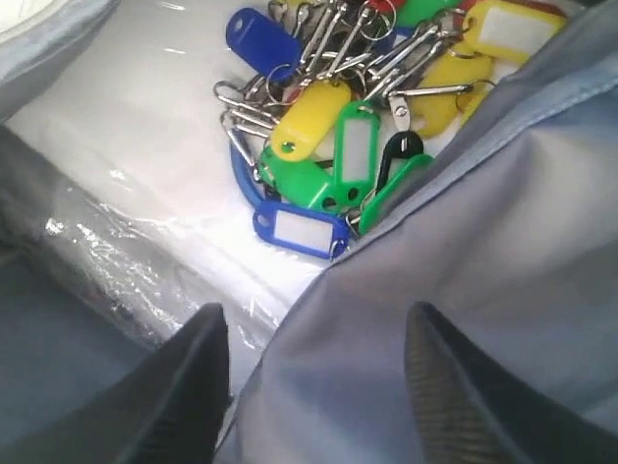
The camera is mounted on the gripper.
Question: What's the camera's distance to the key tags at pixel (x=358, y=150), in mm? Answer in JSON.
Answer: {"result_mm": 222}

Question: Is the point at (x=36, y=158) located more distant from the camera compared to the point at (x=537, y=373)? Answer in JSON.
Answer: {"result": true}

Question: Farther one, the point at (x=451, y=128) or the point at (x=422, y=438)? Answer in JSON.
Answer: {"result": "point at (x=451, y=128)"}

